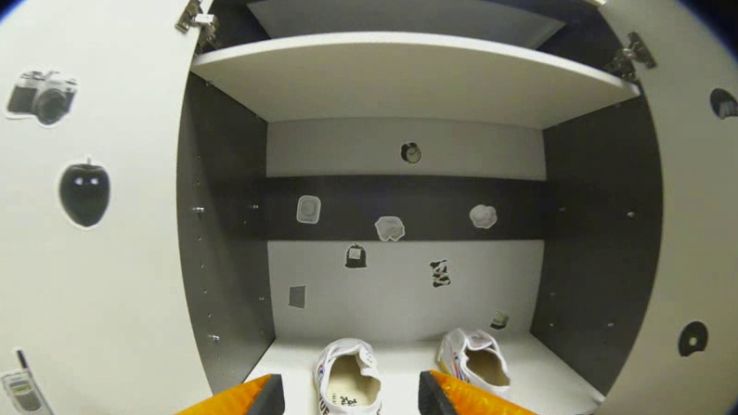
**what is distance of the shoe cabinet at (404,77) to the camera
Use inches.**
12.8

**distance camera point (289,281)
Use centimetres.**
47.5

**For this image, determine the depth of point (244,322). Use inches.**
14.0

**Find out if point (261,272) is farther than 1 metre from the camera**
no

